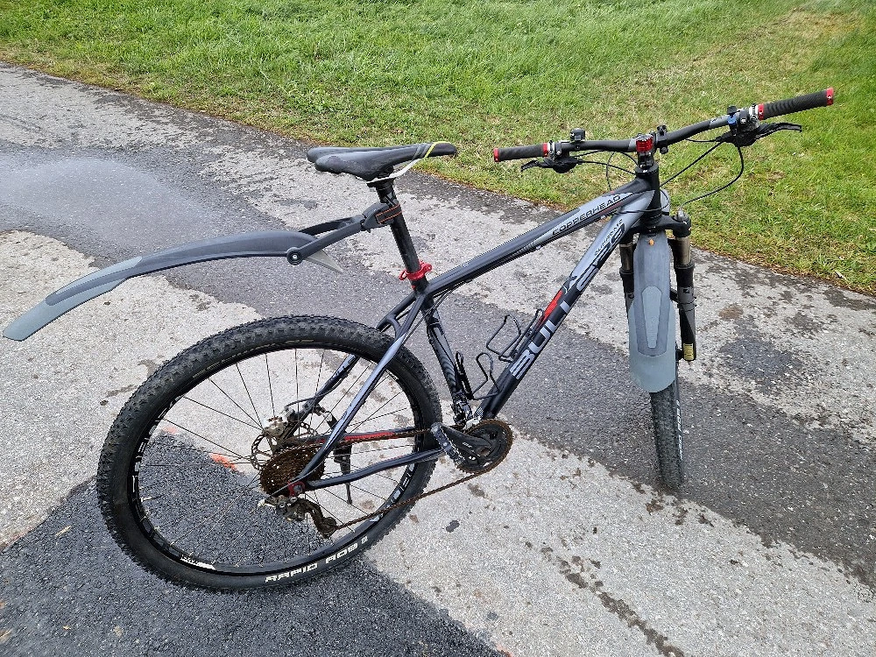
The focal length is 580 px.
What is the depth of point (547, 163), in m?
1.433
